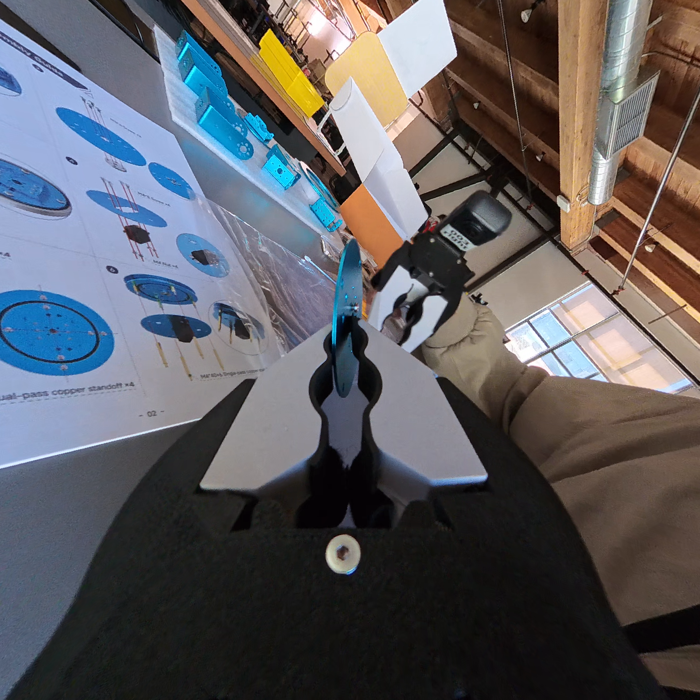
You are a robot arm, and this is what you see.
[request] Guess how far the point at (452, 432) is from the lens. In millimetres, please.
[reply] 77mm
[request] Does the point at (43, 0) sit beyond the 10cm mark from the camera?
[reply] yes
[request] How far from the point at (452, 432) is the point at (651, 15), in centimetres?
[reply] 427.6cm
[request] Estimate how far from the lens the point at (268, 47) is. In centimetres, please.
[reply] 131.9cm
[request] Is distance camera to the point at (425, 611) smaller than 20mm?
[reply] no
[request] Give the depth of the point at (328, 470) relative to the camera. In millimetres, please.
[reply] 190mm
